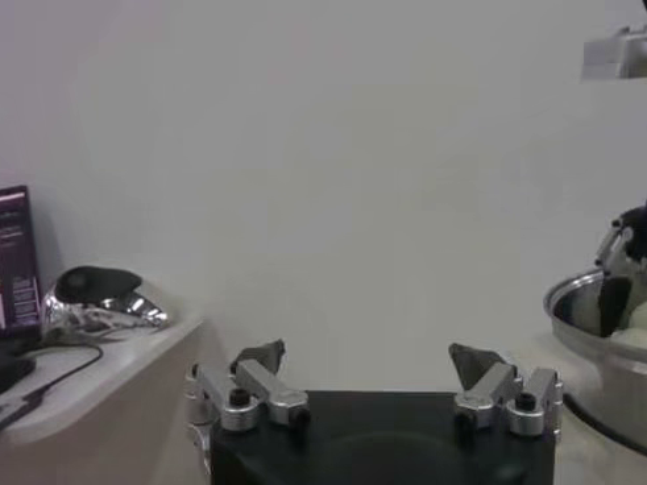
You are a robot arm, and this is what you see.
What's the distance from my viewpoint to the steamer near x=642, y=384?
26cm
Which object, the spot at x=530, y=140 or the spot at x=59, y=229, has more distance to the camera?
The spot at x=59, y=229
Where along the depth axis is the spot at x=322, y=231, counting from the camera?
69cm
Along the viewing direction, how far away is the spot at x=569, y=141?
62cm
